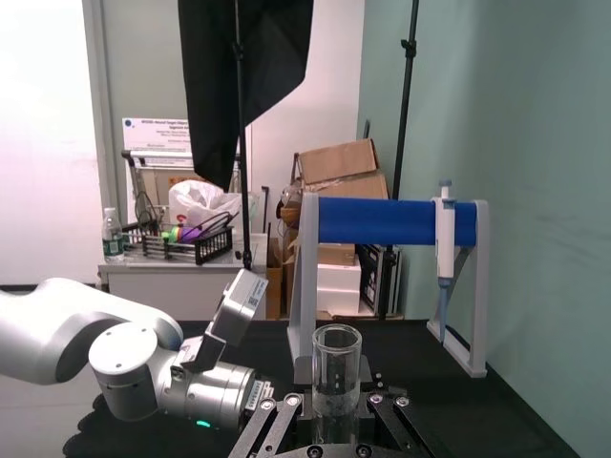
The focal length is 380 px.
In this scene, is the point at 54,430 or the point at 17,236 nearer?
the point at 54,430

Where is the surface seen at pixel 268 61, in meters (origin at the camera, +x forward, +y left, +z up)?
(1.139, 0.123, 0.529)

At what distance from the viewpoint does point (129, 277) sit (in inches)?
48.10

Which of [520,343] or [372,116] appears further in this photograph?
[372,116]

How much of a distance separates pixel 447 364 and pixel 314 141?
2.238m

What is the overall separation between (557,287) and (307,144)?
6.791 ft

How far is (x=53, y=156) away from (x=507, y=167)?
2.772 metres

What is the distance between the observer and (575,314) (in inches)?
31.21

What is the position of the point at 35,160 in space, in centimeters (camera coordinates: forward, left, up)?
(253.5, 186.2, 50.7)

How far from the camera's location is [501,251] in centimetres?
104.3

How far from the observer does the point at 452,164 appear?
131.9cm

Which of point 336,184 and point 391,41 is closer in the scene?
point 336,184

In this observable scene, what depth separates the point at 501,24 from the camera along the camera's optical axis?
1.047m

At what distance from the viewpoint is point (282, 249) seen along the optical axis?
2.493 m

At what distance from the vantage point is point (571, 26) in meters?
0.811

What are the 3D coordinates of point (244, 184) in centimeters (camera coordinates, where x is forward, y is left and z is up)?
(118.3, 20.2, 15.9)

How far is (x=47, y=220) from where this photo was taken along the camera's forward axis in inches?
103.92

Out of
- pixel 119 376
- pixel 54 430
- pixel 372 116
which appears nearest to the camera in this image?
pixel 119 376

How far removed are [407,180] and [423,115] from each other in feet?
0.983

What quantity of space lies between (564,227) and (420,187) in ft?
2.543

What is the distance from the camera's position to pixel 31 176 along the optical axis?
255.6 centimetres

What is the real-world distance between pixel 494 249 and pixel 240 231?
2.899 ft

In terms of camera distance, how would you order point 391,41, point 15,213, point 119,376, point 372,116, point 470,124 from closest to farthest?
point 119,376 → point 470,124 → point 391,41 → point 372,116 → point 15,213
